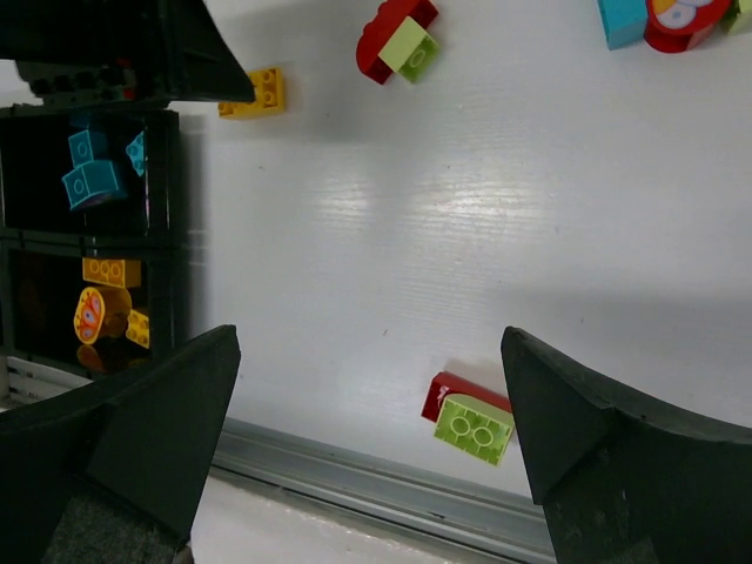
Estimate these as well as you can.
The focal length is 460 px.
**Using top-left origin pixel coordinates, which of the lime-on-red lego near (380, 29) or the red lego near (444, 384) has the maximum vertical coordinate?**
the red lego

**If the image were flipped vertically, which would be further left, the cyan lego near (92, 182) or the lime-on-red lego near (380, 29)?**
the cyan lego

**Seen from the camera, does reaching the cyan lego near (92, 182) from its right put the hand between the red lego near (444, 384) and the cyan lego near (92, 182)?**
yes

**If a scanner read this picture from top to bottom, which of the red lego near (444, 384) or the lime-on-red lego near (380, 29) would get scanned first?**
the lime-on-red lego

